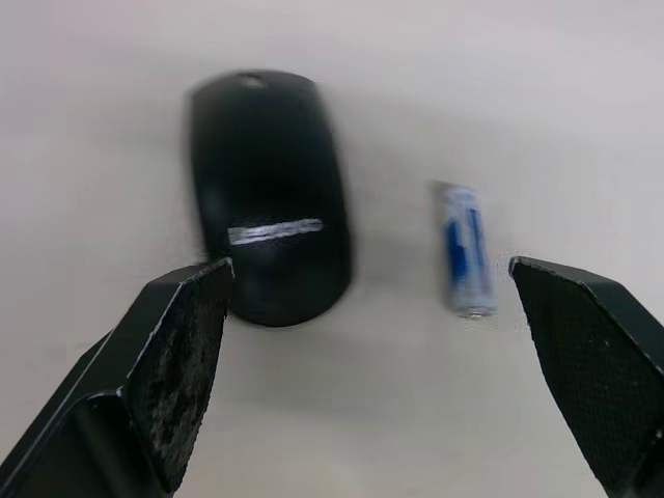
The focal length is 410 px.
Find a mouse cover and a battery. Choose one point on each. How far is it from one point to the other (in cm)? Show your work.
Mouse cover: pixel (270, 192), depth ≈ 13.5 cm
Battery: pixel (463, 250), depth ≈ 15.6 cm
Gap in the image plane ≈ 7.3 cm
Depth gap = 15.6 - 13.5 = 2.1 cm
Distance = √(gap in the image plane² + depth gap²) = √(7.3² + 2.1²) = 7.6 cm
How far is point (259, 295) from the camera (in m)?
0.130
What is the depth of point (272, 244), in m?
0.131
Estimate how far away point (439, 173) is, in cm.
17.1
